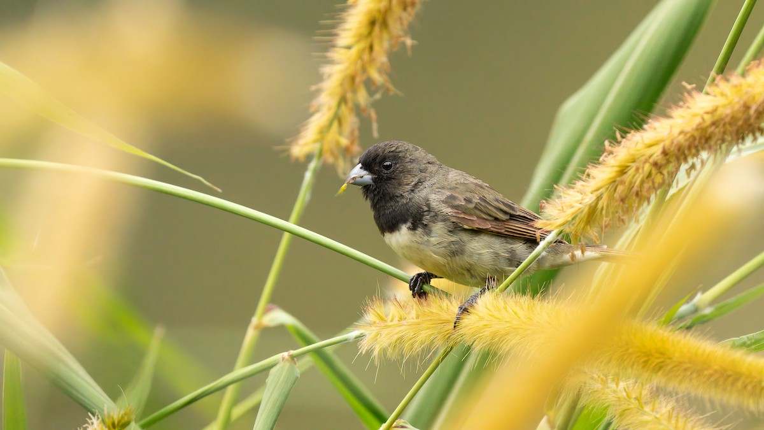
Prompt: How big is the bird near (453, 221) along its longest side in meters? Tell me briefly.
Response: Roughly 0.105 metres at its longest.

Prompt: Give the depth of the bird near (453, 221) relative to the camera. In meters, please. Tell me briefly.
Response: Maybe 0.368 metres.

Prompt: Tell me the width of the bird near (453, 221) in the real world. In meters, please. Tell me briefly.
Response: That'd be about 0.047 metres.

